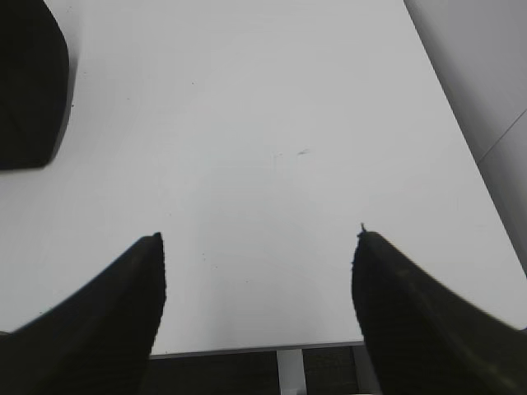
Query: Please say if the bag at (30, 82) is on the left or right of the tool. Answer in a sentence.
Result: With the gripper as reference, the bag at (30, 82) sits to the left.
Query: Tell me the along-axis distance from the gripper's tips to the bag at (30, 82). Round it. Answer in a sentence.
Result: The approach-axis offset between the TCP and the bag at (30, 82) is 25 centimeters.
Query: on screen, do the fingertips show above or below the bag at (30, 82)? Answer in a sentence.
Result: The fingertips appear below the bag at (30, 82) in the 2D image.
